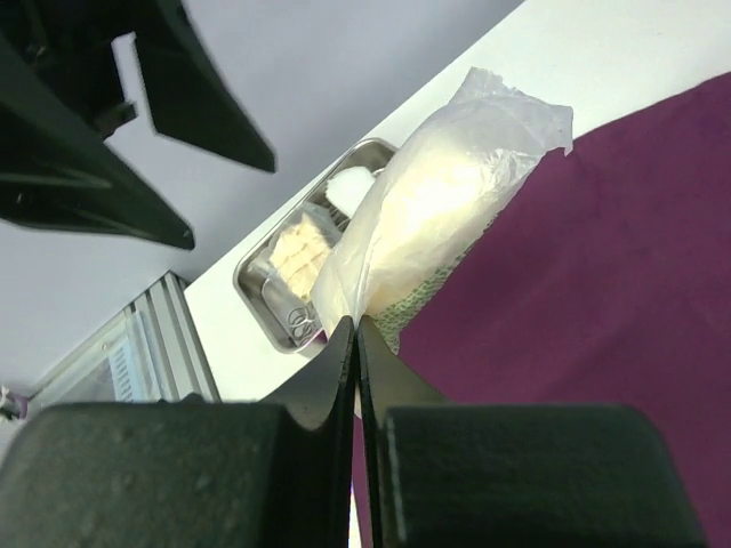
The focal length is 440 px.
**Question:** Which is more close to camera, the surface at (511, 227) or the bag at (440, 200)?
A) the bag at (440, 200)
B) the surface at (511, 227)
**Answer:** A

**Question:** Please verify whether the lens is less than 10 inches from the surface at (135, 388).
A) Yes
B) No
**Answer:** B

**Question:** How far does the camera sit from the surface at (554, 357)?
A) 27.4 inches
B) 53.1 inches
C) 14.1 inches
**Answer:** C

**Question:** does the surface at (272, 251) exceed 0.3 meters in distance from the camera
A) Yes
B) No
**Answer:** A

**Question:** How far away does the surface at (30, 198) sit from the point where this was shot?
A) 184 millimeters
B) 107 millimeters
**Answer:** A

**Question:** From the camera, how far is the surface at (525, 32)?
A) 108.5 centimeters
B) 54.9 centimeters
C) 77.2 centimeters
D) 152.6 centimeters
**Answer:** B

